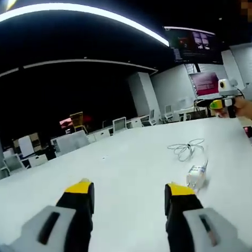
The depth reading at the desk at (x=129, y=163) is 16.1 inches.
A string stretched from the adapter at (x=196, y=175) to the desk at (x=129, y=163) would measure 10.6 inches.
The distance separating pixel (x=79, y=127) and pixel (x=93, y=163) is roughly 100.1 inches.
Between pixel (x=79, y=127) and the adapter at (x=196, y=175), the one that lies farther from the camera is pixel (x=79, y=127).
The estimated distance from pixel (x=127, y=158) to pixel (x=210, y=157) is 12.7 inches.
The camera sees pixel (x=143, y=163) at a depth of 15.0 inches.
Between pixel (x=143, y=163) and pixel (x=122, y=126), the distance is 101.3 inches.
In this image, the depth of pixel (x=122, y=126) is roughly 116.0 inches.
